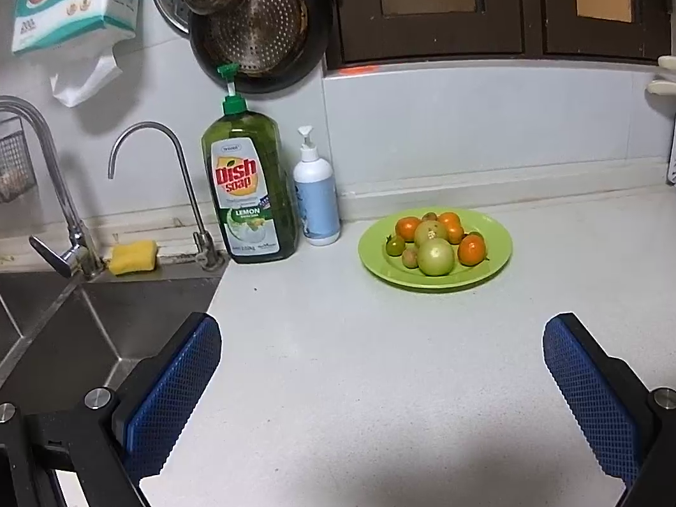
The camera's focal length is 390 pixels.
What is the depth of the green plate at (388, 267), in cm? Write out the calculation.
Physical span ≈ 21.8 cm
Edge pixels: (358, 248), (511, 248)
Span in pixels = 511 - 358 = 153 px
Depth = focal length * physical span / span in pixels = 390 * 21.8 / 153 = 55.6 cm
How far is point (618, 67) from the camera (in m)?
0.625
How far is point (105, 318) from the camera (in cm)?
59.9
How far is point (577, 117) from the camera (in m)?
0.651
